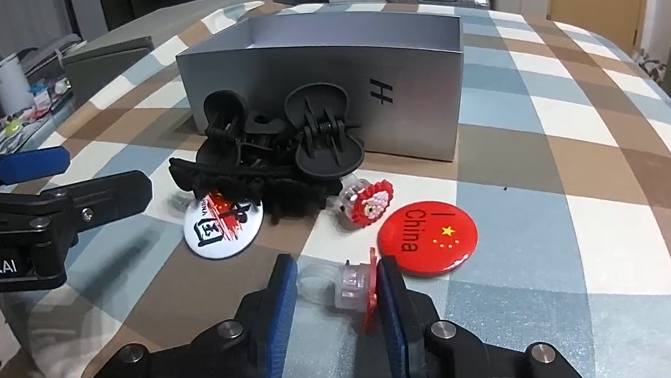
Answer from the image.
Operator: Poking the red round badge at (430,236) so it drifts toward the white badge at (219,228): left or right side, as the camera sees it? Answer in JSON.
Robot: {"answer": "right"}
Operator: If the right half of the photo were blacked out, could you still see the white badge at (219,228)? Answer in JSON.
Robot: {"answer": "yes"}
